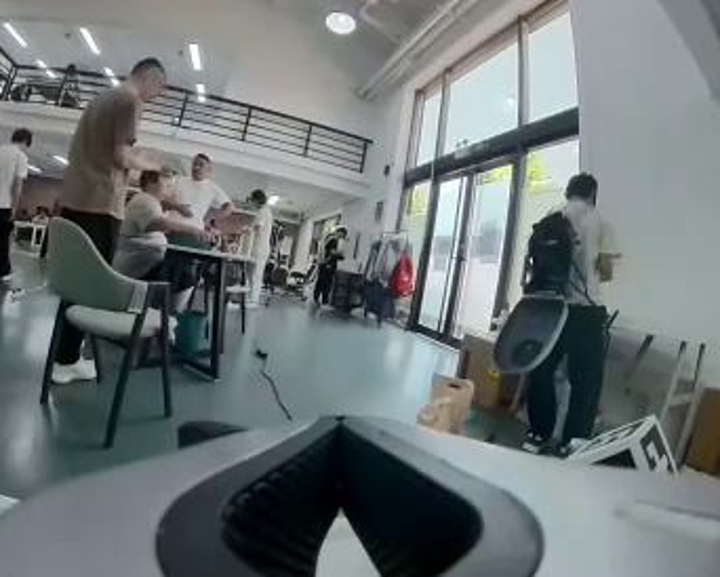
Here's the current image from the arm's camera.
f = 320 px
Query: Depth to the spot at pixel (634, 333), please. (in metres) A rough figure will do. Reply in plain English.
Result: The distance from the camera to the spot at pixel (634, 333) is 1.63m.
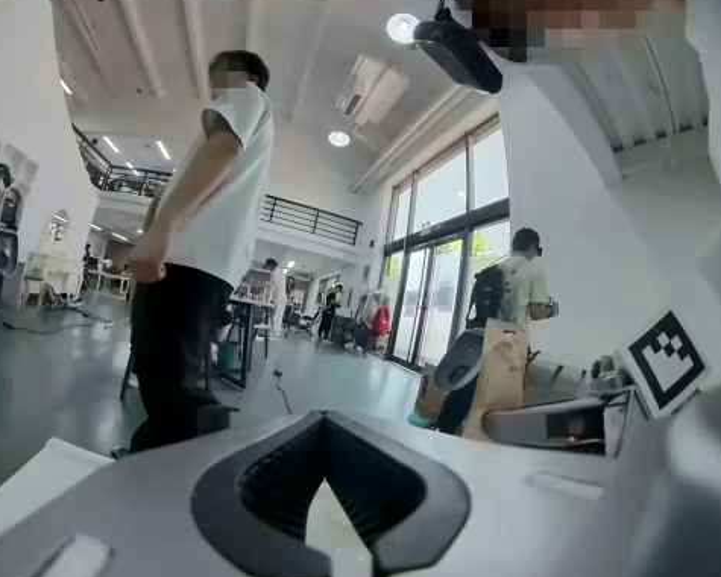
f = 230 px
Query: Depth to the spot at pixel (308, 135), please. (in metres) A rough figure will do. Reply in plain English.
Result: The distance from the camera to the spot at pixel (308, 135) is 6.18m.
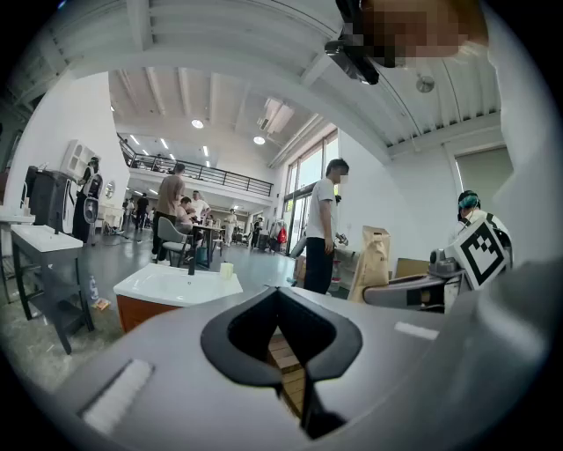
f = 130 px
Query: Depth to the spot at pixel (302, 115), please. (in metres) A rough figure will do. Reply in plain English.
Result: The distance from the camera to the spot at pixel (302, 115) is 4.34m.
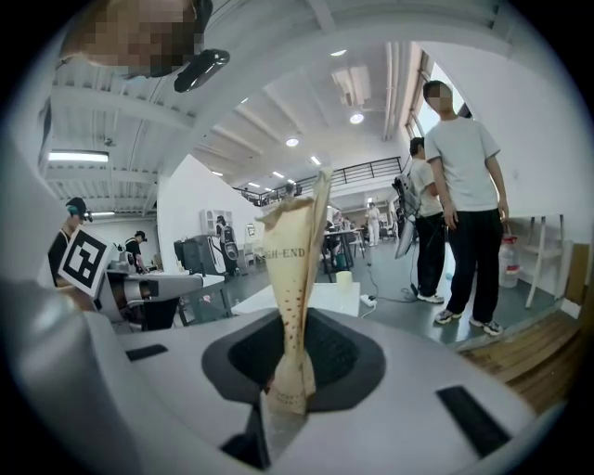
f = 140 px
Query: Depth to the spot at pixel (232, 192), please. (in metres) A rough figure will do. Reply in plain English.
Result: The distance from the camera to the spot at pixel (232, 192) is 4.54m.
